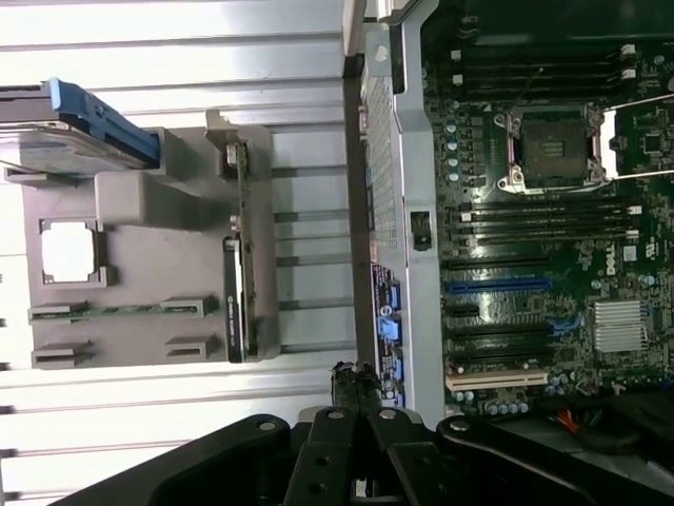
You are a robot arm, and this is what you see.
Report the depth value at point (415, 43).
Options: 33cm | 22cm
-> 22cm
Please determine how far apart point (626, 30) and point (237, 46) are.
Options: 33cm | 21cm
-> 33cm
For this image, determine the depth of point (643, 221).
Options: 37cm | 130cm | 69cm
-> 37cm
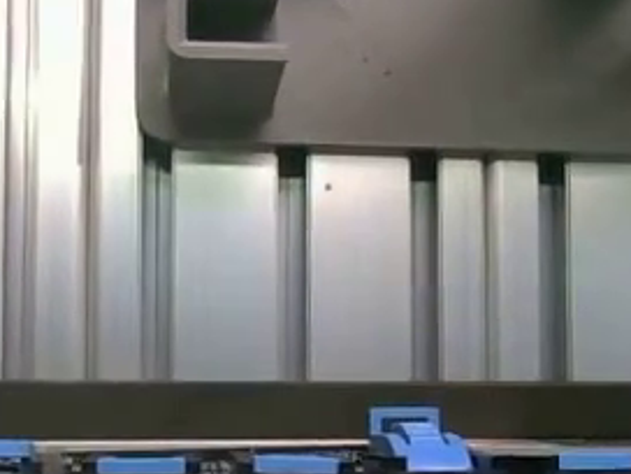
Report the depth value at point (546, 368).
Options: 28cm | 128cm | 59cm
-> 28cm
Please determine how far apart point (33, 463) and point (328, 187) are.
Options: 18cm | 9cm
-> 18cm
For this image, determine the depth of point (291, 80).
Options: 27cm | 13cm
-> 27cm
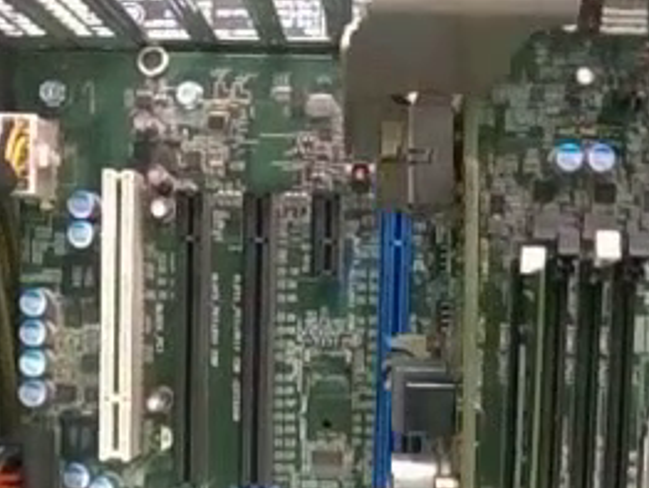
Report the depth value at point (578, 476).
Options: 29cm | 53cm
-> 29cm
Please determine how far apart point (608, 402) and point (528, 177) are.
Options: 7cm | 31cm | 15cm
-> 7cm
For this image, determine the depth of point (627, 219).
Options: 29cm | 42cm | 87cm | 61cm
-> 29cm
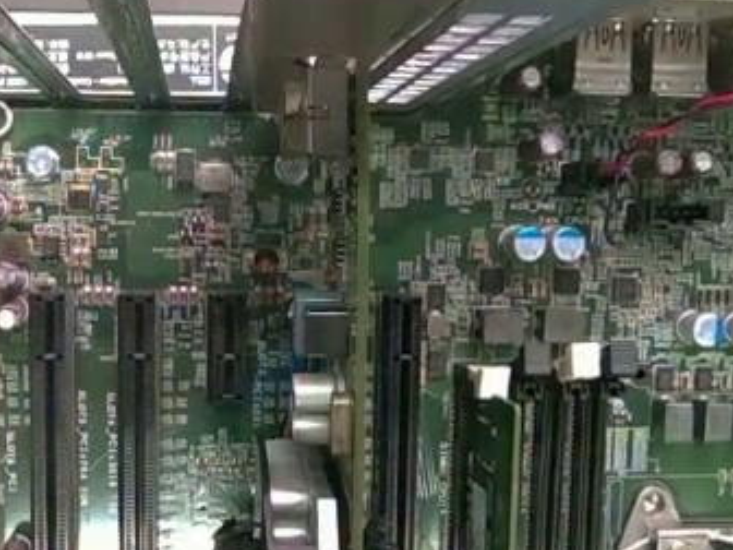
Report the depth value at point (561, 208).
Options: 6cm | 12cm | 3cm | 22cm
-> 22cm
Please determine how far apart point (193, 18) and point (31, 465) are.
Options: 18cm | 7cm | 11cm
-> 11cm
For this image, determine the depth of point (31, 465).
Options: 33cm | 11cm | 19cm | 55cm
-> 19cm
